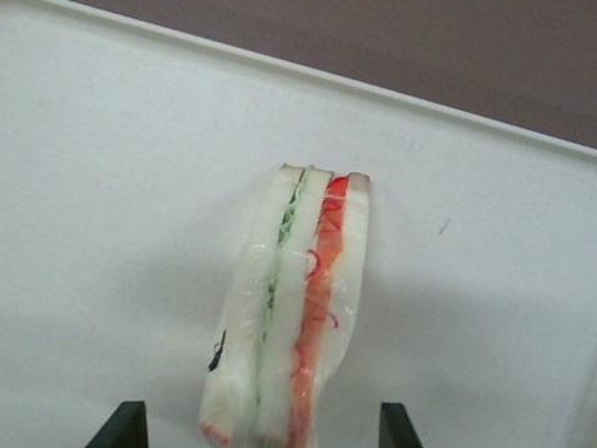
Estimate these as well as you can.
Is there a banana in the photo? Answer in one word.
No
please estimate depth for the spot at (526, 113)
0.257 meters
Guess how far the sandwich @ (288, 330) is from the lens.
0.207 meters
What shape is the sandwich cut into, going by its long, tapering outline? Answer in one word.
Triangle
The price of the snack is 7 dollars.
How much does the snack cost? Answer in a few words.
7 dollars
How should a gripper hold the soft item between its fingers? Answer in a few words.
Gently, without squeezing it
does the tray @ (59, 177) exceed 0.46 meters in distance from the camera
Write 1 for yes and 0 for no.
0
